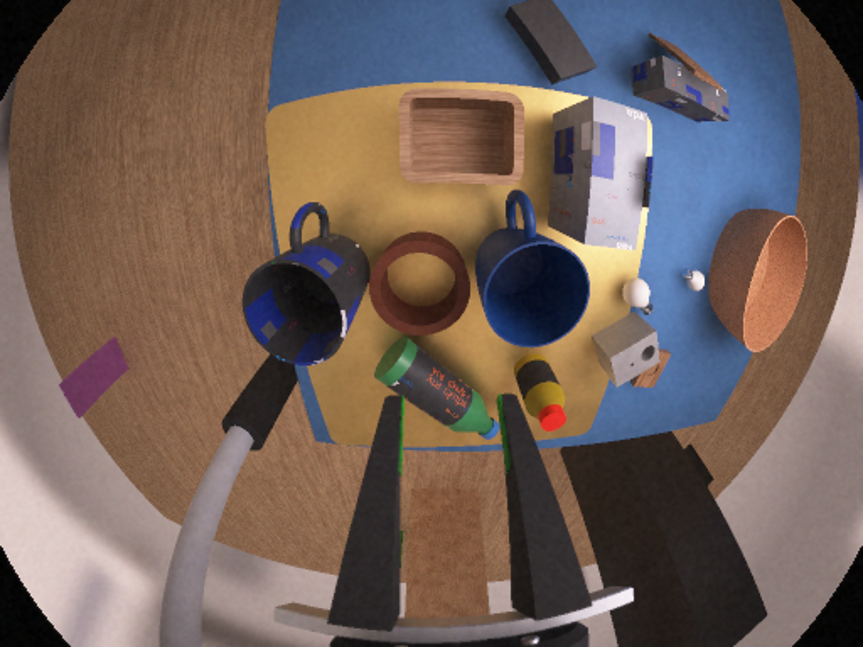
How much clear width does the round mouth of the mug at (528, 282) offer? 8.8cm
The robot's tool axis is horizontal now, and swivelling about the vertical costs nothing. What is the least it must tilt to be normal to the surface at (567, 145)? 0 degrees
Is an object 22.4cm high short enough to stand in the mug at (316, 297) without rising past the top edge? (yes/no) no
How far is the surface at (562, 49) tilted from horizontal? 0 degrees
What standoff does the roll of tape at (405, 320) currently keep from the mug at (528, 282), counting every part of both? 0.6cm
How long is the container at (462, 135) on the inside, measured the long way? 8.9cm
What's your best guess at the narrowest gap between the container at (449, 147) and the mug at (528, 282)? 0.5cm
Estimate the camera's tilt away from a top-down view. 28 degrees
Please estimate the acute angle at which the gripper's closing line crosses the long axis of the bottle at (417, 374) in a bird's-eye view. 43 degrees
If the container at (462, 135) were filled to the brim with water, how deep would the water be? 4.4cm
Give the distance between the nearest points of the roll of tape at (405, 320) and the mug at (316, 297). 0.6cm
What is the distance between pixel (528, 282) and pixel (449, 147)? 17.1cm
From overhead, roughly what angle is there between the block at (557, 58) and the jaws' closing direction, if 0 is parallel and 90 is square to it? 58 degrees
